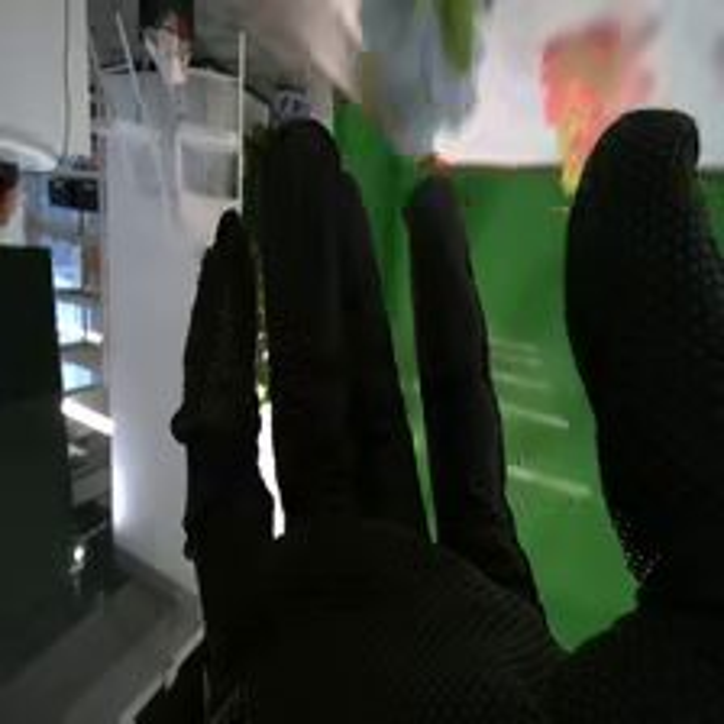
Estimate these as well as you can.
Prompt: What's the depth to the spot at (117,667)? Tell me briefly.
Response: Roughly 2.67 metres from the viewpoint.

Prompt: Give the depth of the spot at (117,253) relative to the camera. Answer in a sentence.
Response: The depth is 2.89 metres.

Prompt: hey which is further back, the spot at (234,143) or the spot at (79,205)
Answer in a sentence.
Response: The spot at (79,205) is farther.

